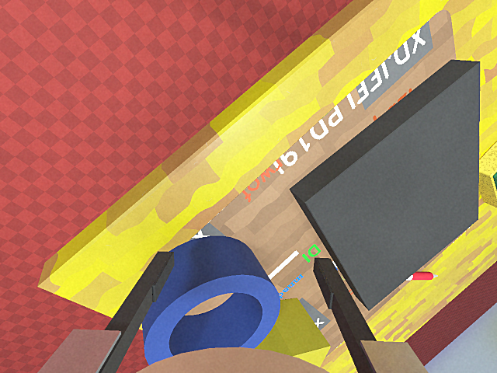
My hand camera: how far up or down to the marker from my aim? No need to be exact.

140 mm down

Distance of the block at (x=296, y=334) from the gripper fingertips? No need to be exact.

147 mm

Based on this wrist cam shot, is the roll of tape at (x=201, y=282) left of where the TCP is now? Reply YES or NO.

YES

I'd like to know the vertical offset, gripper frame, from my fingers' line to the box at (x=401, y=184). No need to be exact.

27 mm up

Sideways and up-down adjustment to point the claw at the spot at (x=291, y=90)? No need to be exact.

34 mm right and 109 mm up

How far forward of the tool tip is the marker, along the tool axis? No need to be exact.

205 mm

Quick one: fingertip distance to the spot at (x=392, y=60)? No need to be exact.

200 mm

